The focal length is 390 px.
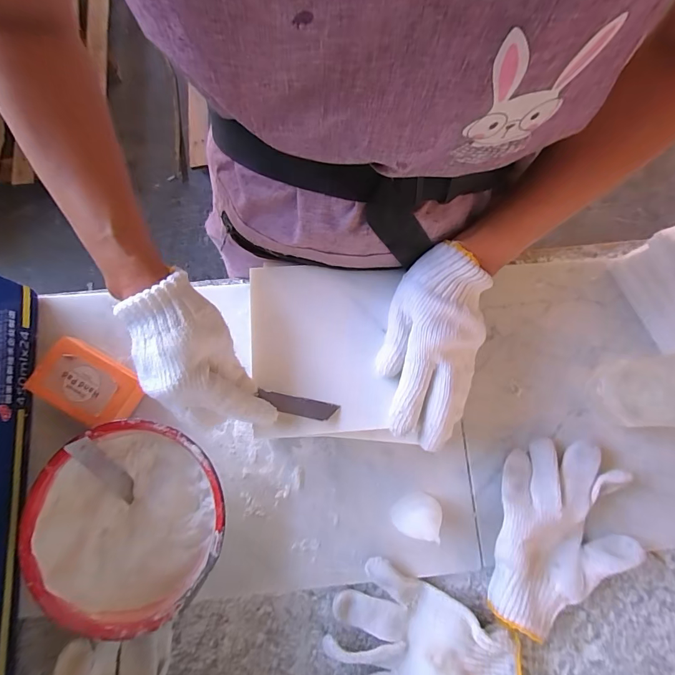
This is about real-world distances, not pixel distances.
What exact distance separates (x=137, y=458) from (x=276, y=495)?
0.134 m

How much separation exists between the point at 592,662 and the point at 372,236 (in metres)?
0.450

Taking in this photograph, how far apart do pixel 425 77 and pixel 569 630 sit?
19.25 inches

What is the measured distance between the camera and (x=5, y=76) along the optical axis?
244 mm

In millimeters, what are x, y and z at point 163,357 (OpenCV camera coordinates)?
(-123, 13, 284)

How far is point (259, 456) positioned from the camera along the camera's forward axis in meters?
0.404

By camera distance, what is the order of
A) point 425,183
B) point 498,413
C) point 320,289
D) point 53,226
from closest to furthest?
point 425,183
point 320,289
point 498,413
point 53,226

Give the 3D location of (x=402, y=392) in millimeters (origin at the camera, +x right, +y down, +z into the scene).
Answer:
(54, 44, 330)

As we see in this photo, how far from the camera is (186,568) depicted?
0.355m

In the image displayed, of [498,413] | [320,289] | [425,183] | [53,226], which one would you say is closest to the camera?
[425,183]

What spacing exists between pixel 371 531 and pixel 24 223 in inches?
56.36

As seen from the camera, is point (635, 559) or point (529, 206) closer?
point (529, 206)

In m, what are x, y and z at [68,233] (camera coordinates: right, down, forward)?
(-0.860, -0.338, 1.256)

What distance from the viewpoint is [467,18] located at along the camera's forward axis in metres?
0.142

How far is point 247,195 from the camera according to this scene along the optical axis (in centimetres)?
31.8

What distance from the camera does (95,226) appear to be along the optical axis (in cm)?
27.8

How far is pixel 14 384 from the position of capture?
1.247 ft

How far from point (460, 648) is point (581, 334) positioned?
0.324m

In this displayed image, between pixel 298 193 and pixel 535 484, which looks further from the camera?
pixel 535 484

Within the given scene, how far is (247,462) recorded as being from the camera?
1.322ft

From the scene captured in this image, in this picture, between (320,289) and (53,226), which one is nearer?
(320,289)

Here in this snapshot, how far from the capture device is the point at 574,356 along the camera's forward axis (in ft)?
1.389

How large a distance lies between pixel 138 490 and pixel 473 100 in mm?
398
